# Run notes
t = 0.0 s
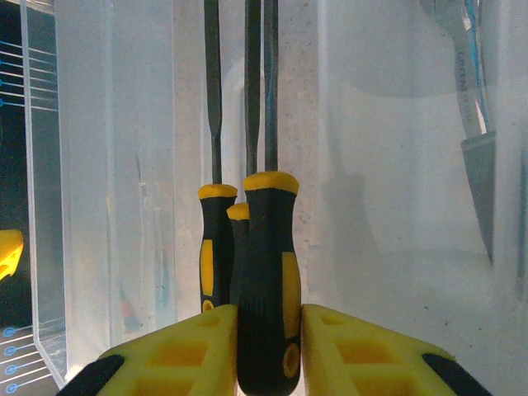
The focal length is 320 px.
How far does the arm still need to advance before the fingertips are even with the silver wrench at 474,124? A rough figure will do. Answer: Around 7 centimetres.
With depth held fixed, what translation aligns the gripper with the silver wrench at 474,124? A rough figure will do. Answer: 9 centimetres to the right; 4 centimetres up.
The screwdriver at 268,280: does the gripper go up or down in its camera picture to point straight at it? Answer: Up.
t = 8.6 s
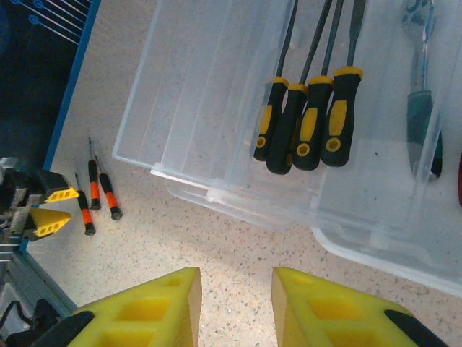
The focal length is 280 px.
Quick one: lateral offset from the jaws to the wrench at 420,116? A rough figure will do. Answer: 13 centimetres to the right.
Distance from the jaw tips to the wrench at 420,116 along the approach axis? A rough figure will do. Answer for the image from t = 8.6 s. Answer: Around 13 centimetres.
